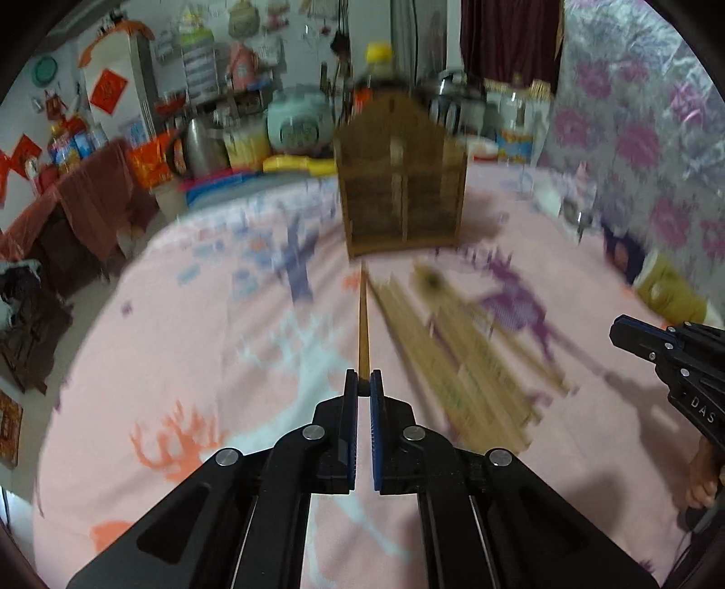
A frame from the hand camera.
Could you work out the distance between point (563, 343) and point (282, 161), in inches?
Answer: 28.8
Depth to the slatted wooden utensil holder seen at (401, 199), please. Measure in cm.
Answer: 29.0
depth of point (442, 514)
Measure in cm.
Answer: 4.9
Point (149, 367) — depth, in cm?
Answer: 21.9
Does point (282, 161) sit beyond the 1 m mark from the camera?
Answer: No
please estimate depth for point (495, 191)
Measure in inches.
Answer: 18.8
